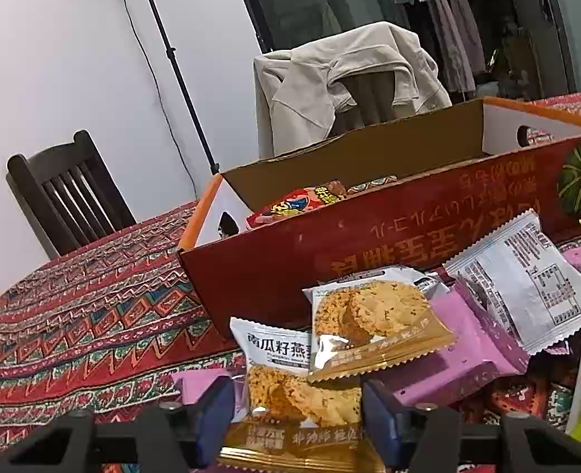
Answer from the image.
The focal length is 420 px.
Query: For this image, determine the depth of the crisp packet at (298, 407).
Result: 14.8 centimetres.
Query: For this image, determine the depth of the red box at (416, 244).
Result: 26.1 centimetres.
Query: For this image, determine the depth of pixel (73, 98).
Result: 111.0 centimetres.
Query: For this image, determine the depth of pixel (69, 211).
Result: 91.2 centimetres.
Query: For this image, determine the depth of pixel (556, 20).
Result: 183.2 centimetres.
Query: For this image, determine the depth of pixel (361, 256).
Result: 26.1 centimetres.
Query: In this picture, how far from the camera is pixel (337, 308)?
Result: 19.2 centimetres.
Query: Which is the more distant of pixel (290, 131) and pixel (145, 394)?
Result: Pixel (290, 131).
